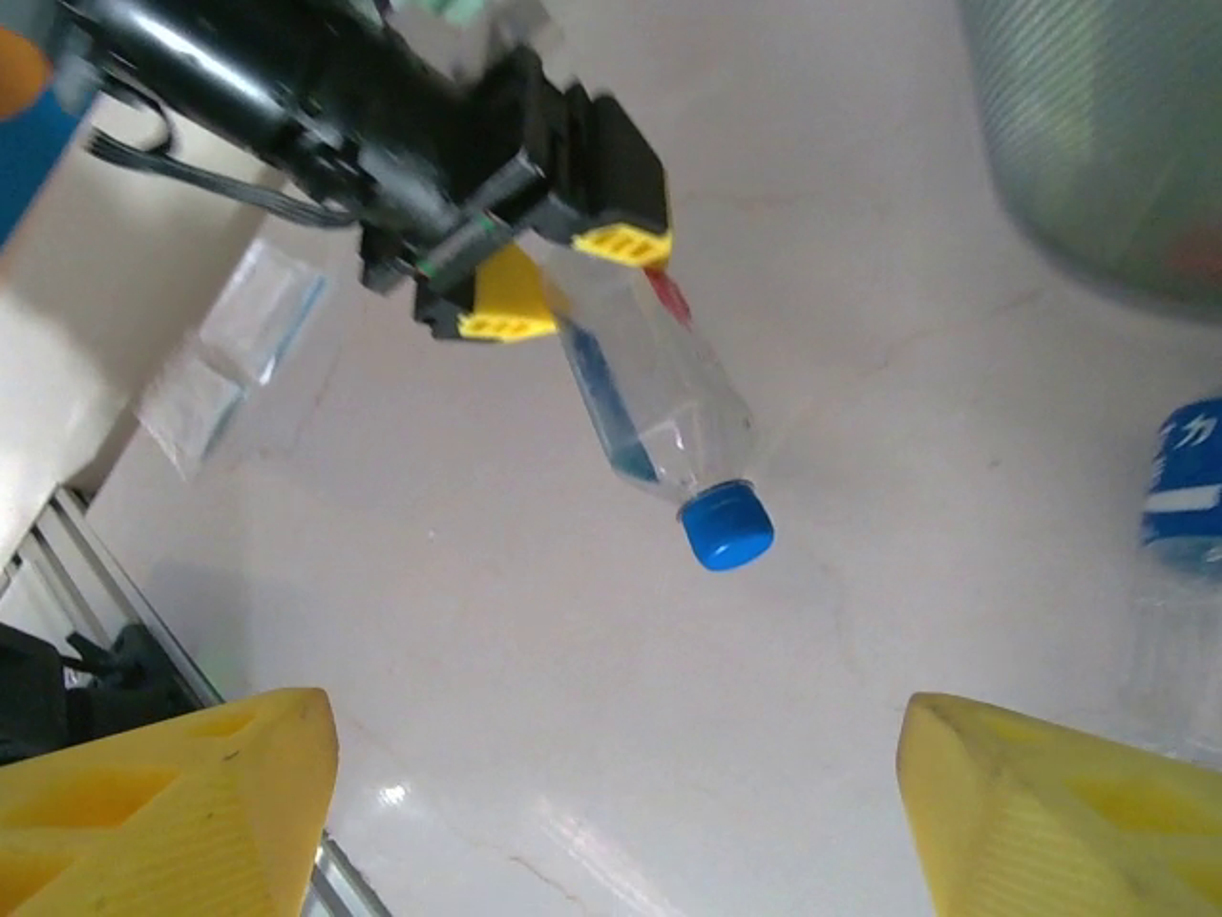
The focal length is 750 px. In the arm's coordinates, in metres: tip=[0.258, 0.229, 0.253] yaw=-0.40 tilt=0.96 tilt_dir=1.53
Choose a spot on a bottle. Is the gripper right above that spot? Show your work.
Bottle: at (673, 421)
Going straight down, the gripper lands at: (894, 765)
Offset right in the picture ≈ -0.052 m
Offset up in the picture ≈ 0.119 m
Picture right, in the arm's axes = (cos(yaw), sin(yaw)) = (cos(-0.40), sin(-0.40)) = (0.921, -0.389)
Picture up, in the arm's axes = (-sin(yaw), cos(yaw)) = (0.389, 0.921)
Move = offset right × picture right + offset up × picture up = -0.052 × (0.921, -0.389) + 0.119 × (0.389, 0.921) = (-0.002, 0.130) m
Target = tip + move = (0.258, 0.229) + (-0.002, 0.130) = (0.256, 0.359) m
Distance to move = √((-0.002)² + 0.130²) = 0.130 m
Lined up (within 0.02 m)? 0.130 ≥ 0.02, so no
